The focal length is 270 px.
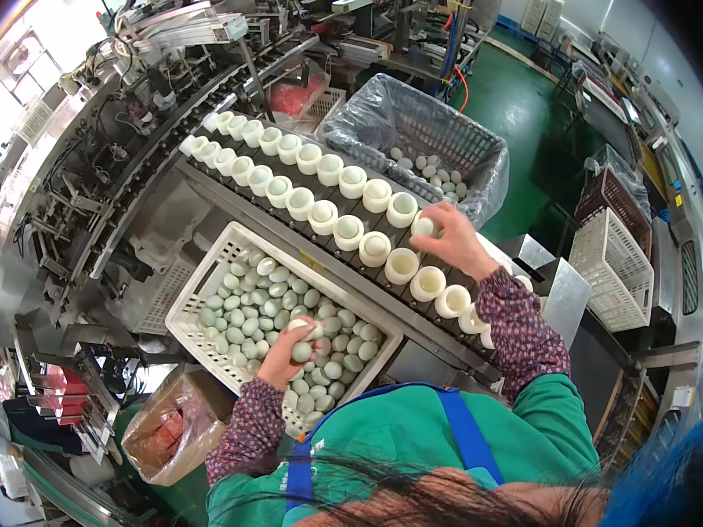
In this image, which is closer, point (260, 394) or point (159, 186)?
point (260, 394)

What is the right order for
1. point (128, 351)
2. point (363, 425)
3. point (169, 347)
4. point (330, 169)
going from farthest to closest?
point (169, 347) → point (128, 351) → point (330, 169) → point (363, 425)

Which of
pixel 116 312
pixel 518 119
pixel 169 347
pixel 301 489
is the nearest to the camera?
pixel 301 489

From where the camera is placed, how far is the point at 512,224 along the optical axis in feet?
5.930

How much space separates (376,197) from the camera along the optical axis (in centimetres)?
55.5

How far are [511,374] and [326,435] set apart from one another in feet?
1.054

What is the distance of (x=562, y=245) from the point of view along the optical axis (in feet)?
4.683

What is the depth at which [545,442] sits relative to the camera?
169mm

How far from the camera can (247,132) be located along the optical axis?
0.608m

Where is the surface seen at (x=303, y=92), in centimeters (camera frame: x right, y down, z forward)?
(-25.5, -97.2, 128.7)

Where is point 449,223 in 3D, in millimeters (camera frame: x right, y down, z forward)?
(155, -64, 404)

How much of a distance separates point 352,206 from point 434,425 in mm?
476

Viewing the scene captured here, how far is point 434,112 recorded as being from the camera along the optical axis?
67.7 centimetres

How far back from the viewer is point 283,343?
446 millimetres

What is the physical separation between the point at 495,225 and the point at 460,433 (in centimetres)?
198.4

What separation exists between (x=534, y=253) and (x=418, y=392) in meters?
0.515

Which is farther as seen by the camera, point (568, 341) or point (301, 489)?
point (568, 341)

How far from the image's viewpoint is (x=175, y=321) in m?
0.557

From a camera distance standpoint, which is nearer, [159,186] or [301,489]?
[301,489]

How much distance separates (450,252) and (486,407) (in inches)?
9.05

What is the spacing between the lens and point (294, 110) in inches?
50.16

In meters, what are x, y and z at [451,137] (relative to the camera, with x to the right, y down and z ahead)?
(0.325, -0.405, 0.758)

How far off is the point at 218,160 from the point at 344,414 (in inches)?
24.75
